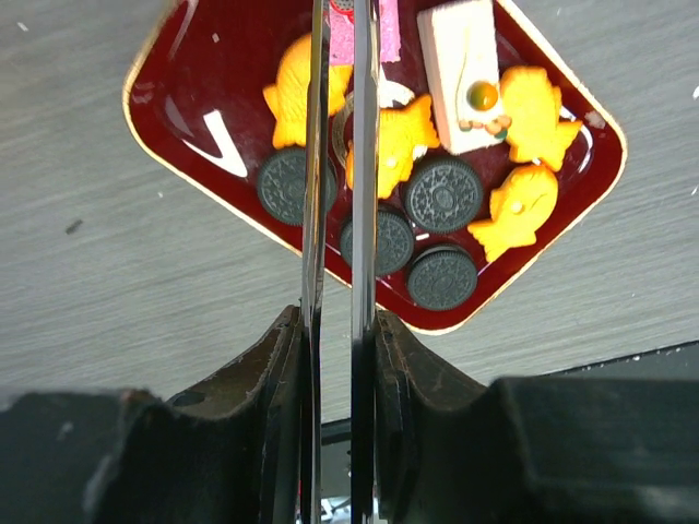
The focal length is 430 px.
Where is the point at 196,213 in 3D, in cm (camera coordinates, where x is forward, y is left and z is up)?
(26.4, 9.5, 3.1)

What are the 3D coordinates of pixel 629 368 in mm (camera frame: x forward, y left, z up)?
(336, -221, -82)

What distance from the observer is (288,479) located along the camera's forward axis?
8.2 cm

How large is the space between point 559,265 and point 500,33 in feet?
0.506

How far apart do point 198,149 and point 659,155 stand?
27.3cm

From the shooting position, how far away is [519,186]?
24.3cm

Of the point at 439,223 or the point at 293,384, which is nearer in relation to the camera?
the point at 293,384

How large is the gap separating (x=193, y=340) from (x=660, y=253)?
331 mm

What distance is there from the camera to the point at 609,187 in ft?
0.792

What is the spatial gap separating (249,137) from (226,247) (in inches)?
2.91

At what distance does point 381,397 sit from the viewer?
3.60 inches

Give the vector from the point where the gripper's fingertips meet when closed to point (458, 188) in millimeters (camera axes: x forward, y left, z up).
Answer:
(95, -65, 62)

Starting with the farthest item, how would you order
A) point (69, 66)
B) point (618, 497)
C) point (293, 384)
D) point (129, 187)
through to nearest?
point (129, 187), point (69, 66), point (293, 384), point (618, 497)

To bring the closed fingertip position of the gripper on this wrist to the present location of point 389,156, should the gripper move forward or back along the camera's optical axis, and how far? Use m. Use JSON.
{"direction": "forward", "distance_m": 0.080}

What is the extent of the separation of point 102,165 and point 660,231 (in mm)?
353

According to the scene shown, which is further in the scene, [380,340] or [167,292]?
[167,292]

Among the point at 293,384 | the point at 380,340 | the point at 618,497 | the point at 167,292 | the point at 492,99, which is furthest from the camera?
the point at 167,292

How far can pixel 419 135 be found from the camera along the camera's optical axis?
0.762 feet

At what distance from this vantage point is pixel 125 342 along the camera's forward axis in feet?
1.013

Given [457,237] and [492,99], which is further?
[457,237]

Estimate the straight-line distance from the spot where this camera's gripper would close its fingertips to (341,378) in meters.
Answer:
0.196

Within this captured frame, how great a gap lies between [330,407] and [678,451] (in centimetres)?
33.5

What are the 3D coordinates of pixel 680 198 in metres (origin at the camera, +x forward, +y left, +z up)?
(0.269, -0.210, 0.042)

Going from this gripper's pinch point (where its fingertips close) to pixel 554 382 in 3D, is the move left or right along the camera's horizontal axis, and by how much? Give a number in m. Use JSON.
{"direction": "right", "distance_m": 0.020}

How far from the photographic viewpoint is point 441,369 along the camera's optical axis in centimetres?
8.8

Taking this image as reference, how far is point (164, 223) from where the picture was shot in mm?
266

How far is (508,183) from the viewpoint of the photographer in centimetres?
24.6
